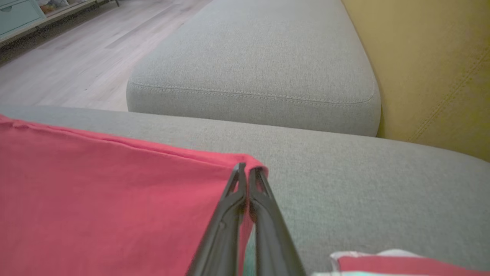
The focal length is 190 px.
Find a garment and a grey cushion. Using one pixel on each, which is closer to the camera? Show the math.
Garment: at (109, 197), depth ≈ 16.8 cm
Grey cushion: at (262, 62), depth ≈ 36.9 cm
Compare the depths: 16.8 < 36.9
Answer: garment
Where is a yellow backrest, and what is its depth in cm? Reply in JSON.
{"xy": [424, 36], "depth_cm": 28.3}
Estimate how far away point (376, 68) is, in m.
0.42
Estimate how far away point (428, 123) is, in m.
0.29
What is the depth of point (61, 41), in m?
1.55
